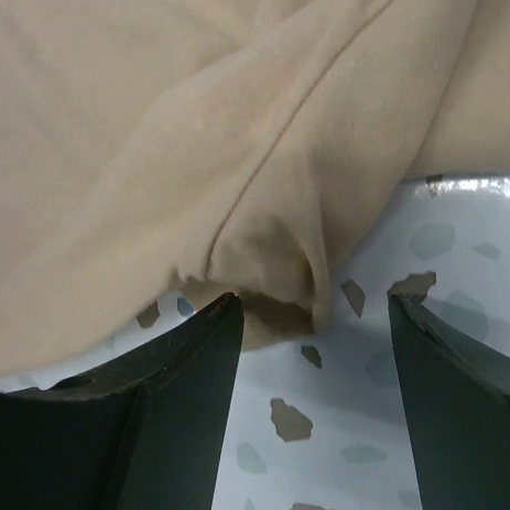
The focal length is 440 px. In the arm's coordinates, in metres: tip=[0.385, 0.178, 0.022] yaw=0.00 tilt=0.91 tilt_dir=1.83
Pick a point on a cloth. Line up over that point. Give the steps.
Cloth: at (203, 138)
Where the gripper would land: (314, 304)
Gap right in the picture ~ -0.024 m
Gap up in the picture ~ 0.051 m
Picture right, in the arm's axes = (cos(yaw), sin(yaw)) = (cos(0.00), sin(0.00)) = (1.000, 0.000)
Picture up, in the arm's axes = (-sin(yaw), cos(yaw)) = (0.000, 1.000)
Move = gap right * picture right + gap up * picture up = -0.024 * (1.000, 0.000) + 0.051 * (0.000, 1.000) = (-0.024, 0.051) m
Goal = tip + move = (0.385, 0.178) + (-0.024, 0.051) = (0.361, 0.229) m
Distance to move = sqrt((-0.024)**2 + 0.051**2) = 0.056 m
Lined up before moving (within 0.02 m)? 0.056 >= 0.02, so no
